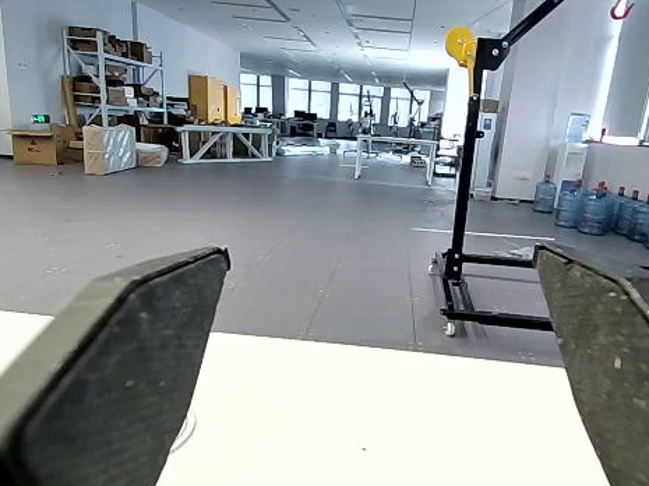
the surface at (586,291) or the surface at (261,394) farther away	the surface at (261,394)
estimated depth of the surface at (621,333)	6.4 cm
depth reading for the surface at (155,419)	7.4 cm
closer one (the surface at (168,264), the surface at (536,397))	the surface at (168,264)
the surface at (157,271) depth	7.7 cm
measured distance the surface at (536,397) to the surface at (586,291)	32.1 cm
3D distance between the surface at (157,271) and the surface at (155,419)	2.4 cm
